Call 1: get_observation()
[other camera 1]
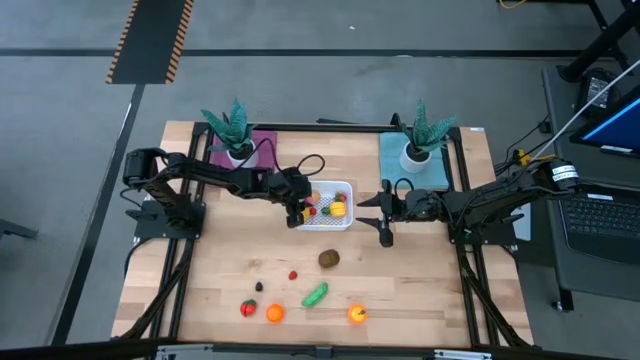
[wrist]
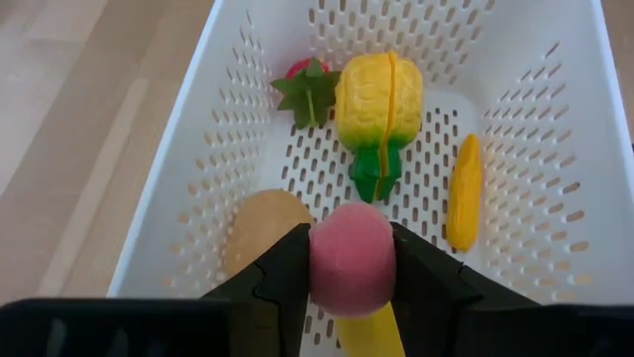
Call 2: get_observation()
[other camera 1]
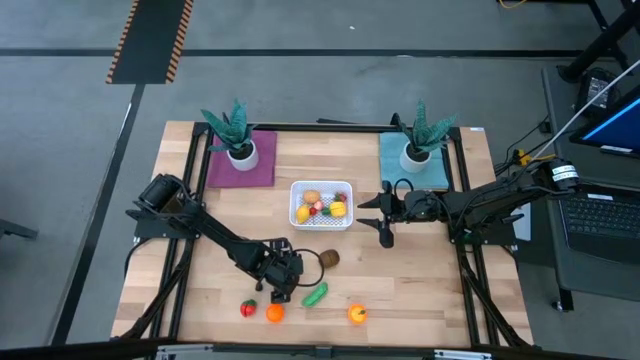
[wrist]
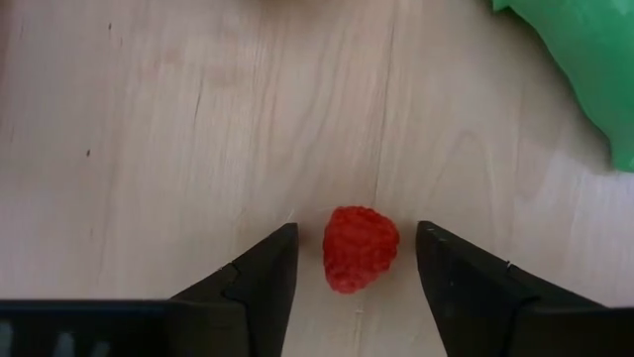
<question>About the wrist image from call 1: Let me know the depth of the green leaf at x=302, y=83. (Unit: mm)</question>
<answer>178mm</answer>
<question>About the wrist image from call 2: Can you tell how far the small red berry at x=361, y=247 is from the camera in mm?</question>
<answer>96mm</answer>
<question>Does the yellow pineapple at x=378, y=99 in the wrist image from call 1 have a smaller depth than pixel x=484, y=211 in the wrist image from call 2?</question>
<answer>Nope</answer>
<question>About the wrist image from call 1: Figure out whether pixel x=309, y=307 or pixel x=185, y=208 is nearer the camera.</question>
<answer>Pixel x=185, y=208</answer>
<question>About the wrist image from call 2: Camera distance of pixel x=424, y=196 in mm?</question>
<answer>109mm</answer>
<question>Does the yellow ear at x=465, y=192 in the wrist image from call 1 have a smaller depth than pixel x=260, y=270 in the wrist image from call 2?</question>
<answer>Nope</answer>
